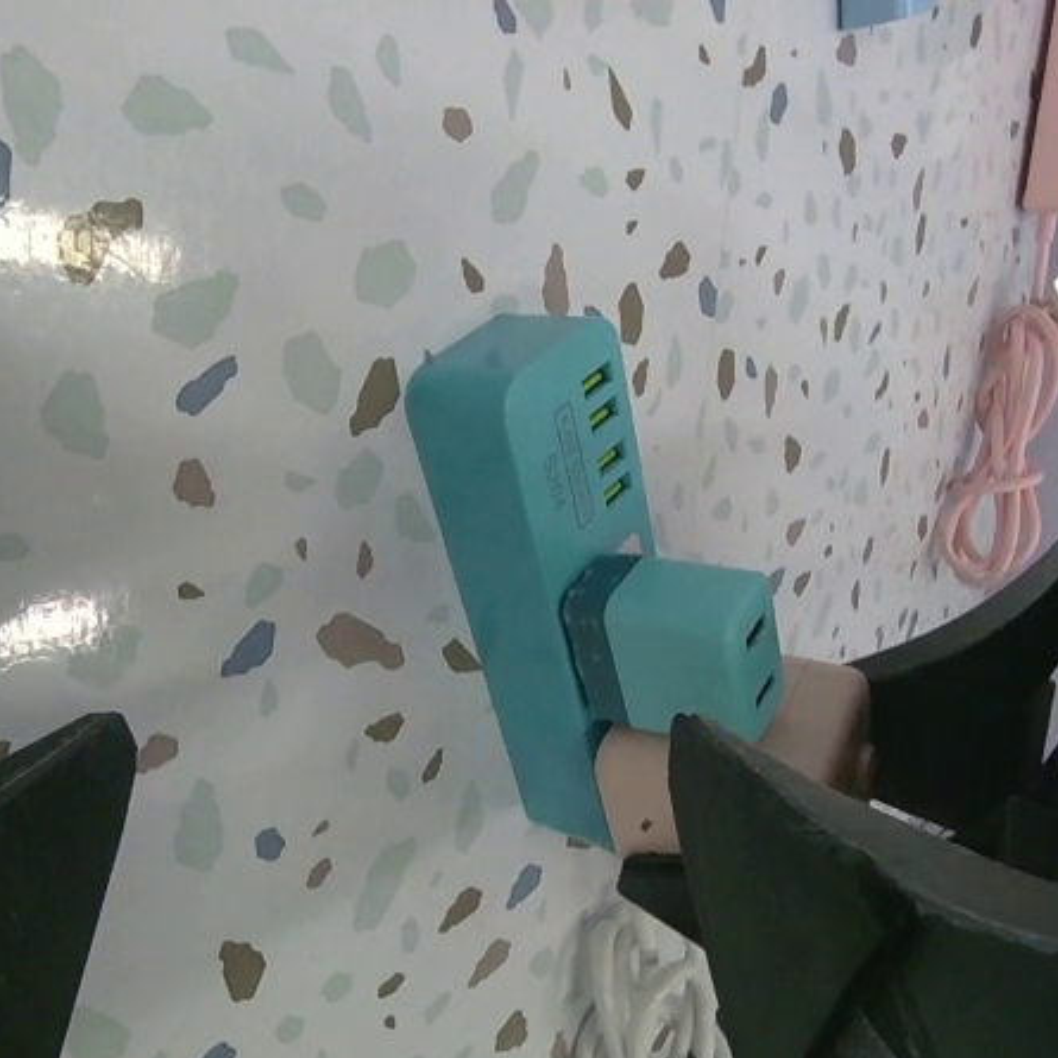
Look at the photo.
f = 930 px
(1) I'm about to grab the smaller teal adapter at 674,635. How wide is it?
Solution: About 0.051 meters.
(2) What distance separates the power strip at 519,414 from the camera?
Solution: About 0.210 meters.
